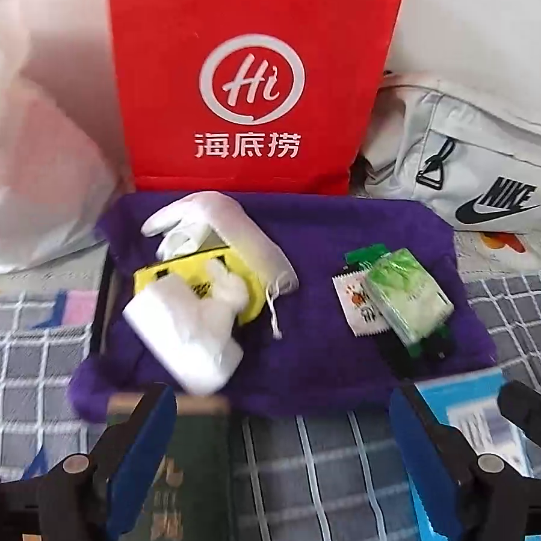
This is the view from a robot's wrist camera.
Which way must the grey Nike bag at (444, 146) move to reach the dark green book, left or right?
left
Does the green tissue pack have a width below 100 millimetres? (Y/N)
Y
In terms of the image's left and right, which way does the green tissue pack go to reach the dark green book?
left
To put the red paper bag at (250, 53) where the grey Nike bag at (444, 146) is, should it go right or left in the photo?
right
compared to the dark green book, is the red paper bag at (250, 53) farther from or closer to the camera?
farther
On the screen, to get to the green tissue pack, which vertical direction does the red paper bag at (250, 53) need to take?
down
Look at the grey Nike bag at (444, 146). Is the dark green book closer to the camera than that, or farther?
closer
